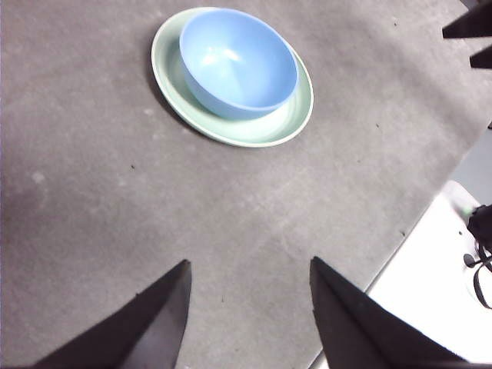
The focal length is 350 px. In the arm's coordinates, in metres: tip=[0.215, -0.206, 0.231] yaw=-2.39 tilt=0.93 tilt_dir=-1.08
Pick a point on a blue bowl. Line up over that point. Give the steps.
Blue bowl: pixel (240, 67)
Going straight down, the gripper lands at: (173, 339)
Offset right in the image ≈ 0.047 m
Offset up in the image ≈ 0.324 m
Image right, in the arm's axes = (cos(yaw), sin(yaw)) = (cos(-2.39), sin(-2.39)) = (-0.731, -0.683)
Image up, in the arm's axes = (-sin(yaw), cos(yaw)) = (0.683, -0.731)
Move = offset right · image right + offset up · image up = 0.047 · (-0.731, -0.683) + 0.324 · (0.683, -0.731) = (0.187, -0.269) m
New position = tip + move = (0.215, -0.206) + (0.187, -0.269) = (0.402, -0.475) m
Distance to move = √(0.187² + (-0.269)²) = 0.328 m
Lined up before moving (within 0.02 m)? 0.328 ≥ 0.02, so no
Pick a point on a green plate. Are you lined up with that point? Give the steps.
Green plate: pixel (277, 127)
Going straight down, the gripper lands at: (173, 339)
Offset right in the image ≈ 0.101 m
Offset up in the image ≈ 0.247 m
Image right, in the arm's axes = (cos(yaw), sin(yaw)) = (cos(-2.39), sin(-2.39)) = (-0.731, -0.683)
Image up, in the arm's axes = (-sin(yaw), cos(yaw)) = (0.683, -0.731)
Move = offset right · image right + offset up · image up = 0.101 · (-0.731, -0.683) + 0.247 · (0.683, -0.731) = (0.095, -0.250) m
New position = tip + move = (0.215, -0.206) + (0.095, -0.250) = (0.310, -0.456) m
Distance to move = √(0.095² + (-0.250)²) = 0.267 m
Lined up (within 0.02 m)? 0.267 ≥ 0.02, so no
